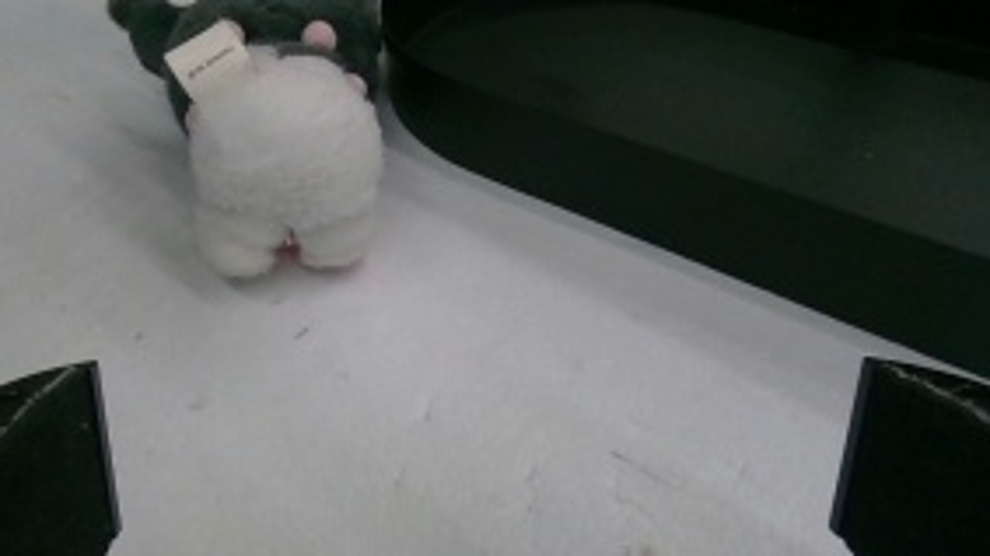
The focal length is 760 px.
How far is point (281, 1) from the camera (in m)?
0.21
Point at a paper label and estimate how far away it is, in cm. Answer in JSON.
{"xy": [208, 61], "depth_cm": 18.0}
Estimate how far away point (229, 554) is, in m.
0.16
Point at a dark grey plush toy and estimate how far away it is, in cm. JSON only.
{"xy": [274, 8], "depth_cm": 21.3}
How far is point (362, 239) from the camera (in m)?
0.20
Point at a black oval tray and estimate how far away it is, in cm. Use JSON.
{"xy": [830, 110], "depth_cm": 24.7}
